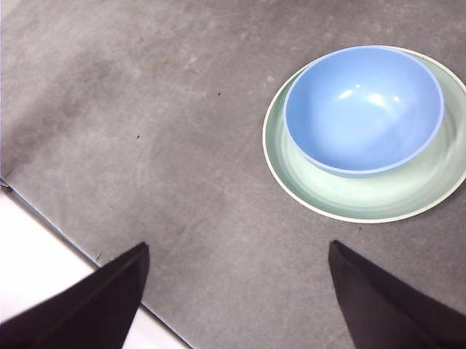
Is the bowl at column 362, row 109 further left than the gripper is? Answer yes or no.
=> no
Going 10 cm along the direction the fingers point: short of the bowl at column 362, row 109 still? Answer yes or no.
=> yes
